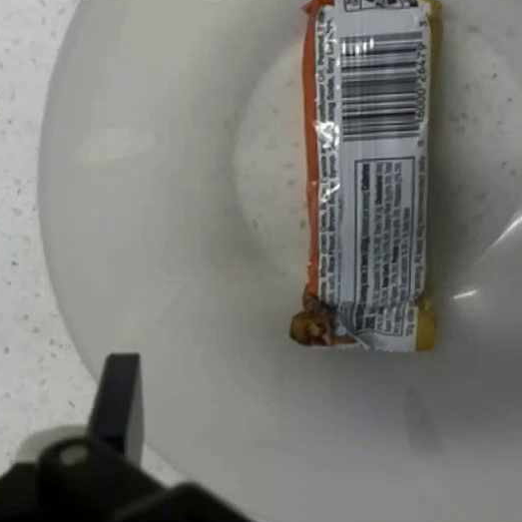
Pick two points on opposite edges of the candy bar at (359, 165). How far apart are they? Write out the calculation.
Real size: about 3.8 cm
Opposite edges: (304, 163), (427, 168)
Size in the image = sqrt((427 - 304)^2 + (168 - 163)^2) = 123 px
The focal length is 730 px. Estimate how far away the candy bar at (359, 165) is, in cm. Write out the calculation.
Distance from the camera = focal length * real size / size in the image = 730 * 3.8 / 123 = 22.6 cm
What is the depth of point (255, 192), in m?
0.269
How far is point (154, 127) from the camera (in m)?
0.204
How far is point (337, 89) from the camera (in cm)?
22.3
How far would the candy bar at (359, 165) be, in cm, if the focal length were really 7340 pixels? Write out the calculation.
Distance from the camera = focal length * real size / size in the image = 7340 * 3.8 / 123 = 226.8 cm
